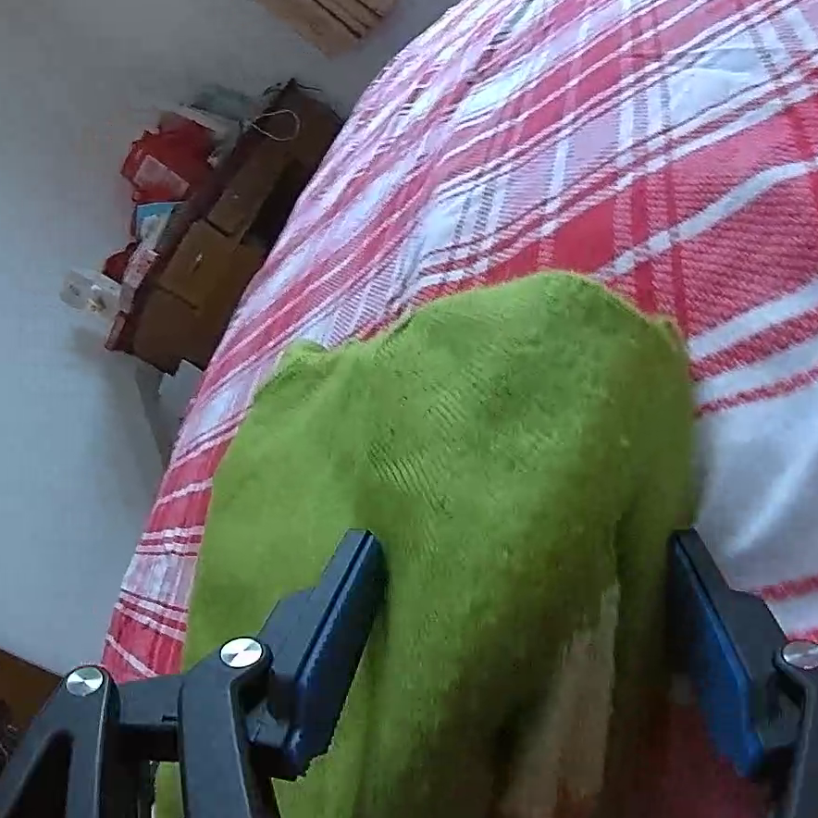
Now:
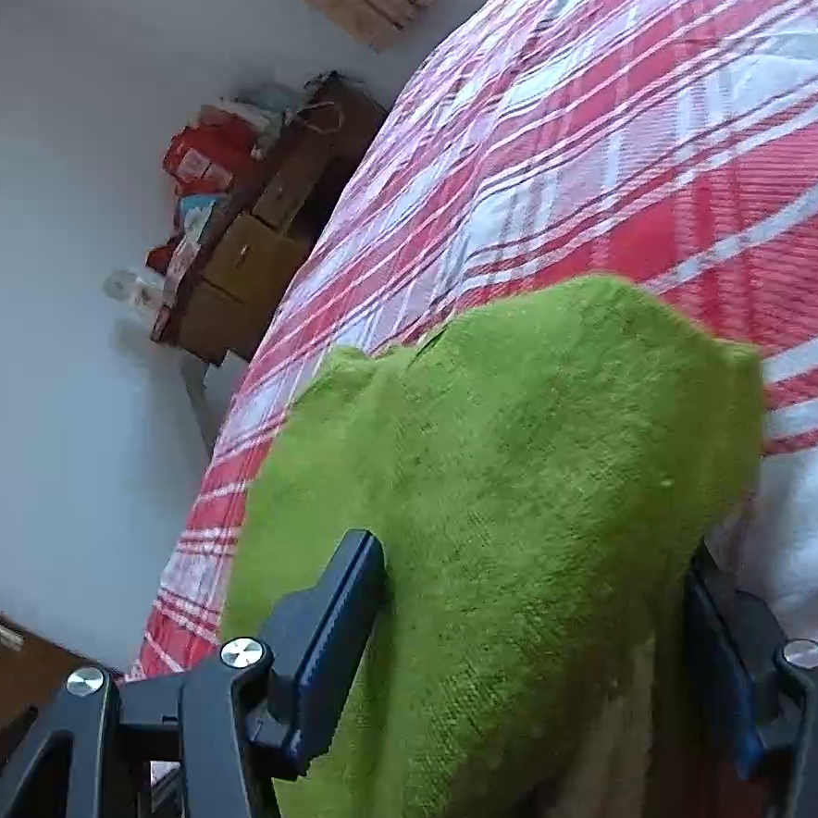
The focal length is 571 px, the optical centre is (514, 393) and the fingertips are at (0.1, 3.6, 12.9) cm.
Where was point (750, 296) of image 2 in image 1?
[679, 283]
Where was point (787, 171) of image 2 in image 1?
[716, 172]
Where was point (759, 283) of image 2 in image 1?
[687, 272]
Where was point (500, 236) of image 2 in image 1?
[453, 238]
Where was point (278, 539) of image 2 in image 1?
[243, 533]
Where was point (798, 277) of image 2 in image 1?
[721, 265]
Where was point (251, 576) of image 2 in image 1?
[216, 572]
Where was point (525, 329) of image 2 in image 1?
[492, 317]
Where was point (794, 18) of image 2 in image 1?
[732, 34]
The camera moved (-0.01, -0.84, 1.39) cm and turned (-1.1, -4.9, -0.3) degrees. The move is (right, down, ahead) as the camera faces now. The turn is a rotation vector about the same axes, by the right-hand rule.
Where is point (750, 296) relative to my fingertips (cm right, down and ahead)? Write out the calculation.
Match in image 1: (679, 283)
Lens distortion: too large to triangulate
Estimated depth ~ 12.4 cm
Right of the camera ~ 5.5 cm
Down from the camera ~ -2.3 cm
From the fingertips = (right, down, depth) - fingertips = (5.5, -2.3, 12.4) - (0.1, 3.6, 12.9) = (5.4, -5.9, -0.5) cm
Between the fingers? no
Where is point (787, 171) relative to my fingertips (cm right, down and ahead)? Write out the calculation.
Match in image 1: (716, 172)
Lens distortion: too large to triangulate
Estimated depth ~ 13.2 cm
Right of the camera ~ 7.4 cm
Down from the camera ~ -6.0 cm
From the fingertips = (right, down, depth) - fingertips = (7.4, -6.0, 13.2) - (0.1, 3.6, 12.9) = (7.3, -9.6, 0.3) cm
Between the fingers? no
